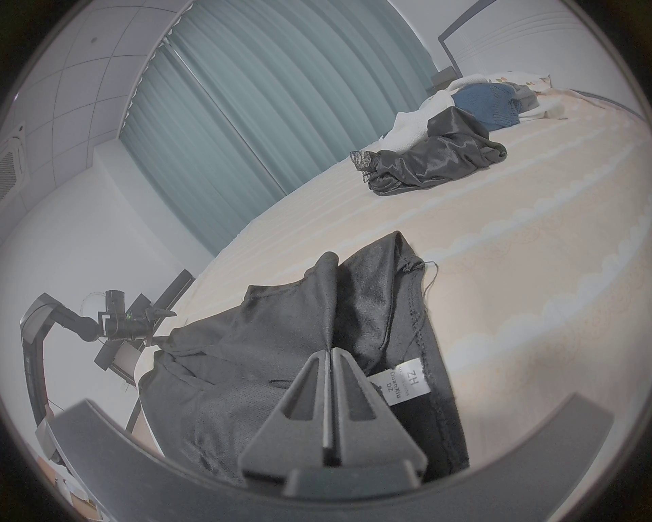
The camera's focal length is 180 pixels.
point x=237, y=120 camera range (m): 1.194
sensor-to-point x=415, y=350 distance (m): 0.083
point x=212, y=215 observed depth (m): 1.892
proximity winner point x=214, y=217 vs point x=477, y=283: point x=477, y=283
